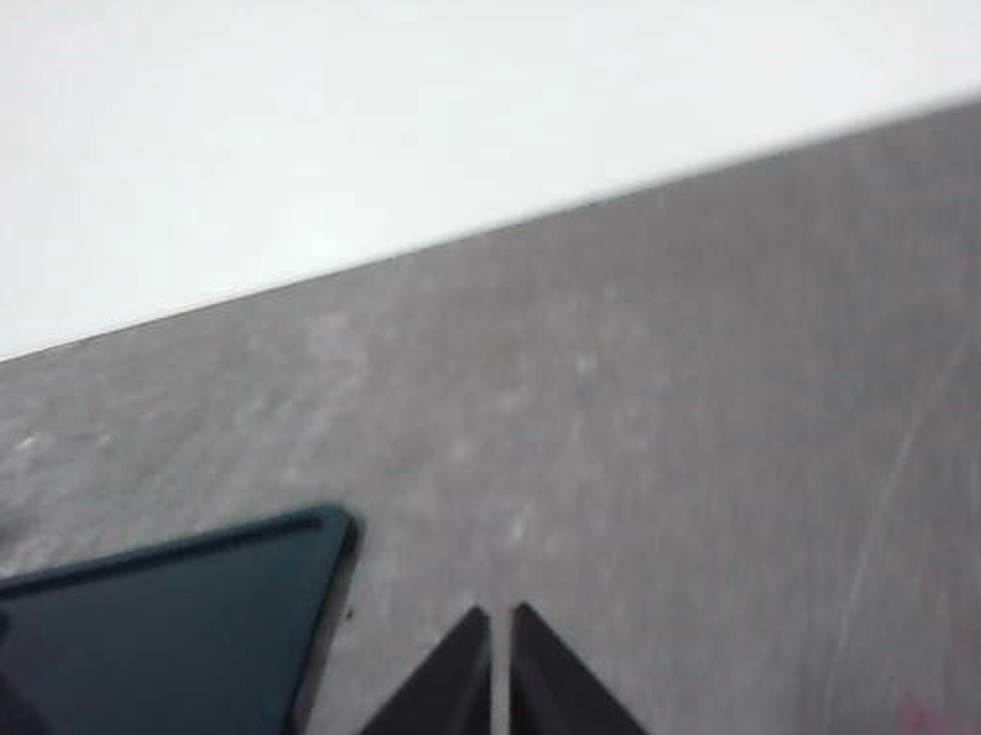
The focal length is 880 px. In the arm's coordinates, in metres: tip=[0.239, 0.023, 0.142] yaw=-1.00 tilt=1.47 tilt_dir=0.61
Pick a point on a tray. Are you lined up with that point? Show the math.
Tray: pixel (92, 683)
Spot straight below the gripper: below the image
Gap right in the image ~ -0.219 m
Gap up in the image ~ 0.176 m
Image right, in the arm's axes = (cos(yaw), sin(yaw)) = (cos(-1.00), sin(-1.00)) = (0.540, -0.841)
Image up, in the arm's axes = (-sin(yaw), cos(yaw)) = (0.841, 0.540)
Move = gap right * image right + gap up * image up = -0.219 * (0.540, -0.841) + 0.176 * (0.841, 0.540) = (0.030, 0.279) m
Goal = tip + move = (0.239, 0.023) + (0.030, 0.279) = (0.269, 0.302) m
Distance to move = sqrt(0.030**2 + 0.279**2) = 0.281 m
Lined up (within 0.02 m)? 0.281 >= 0.02, so no
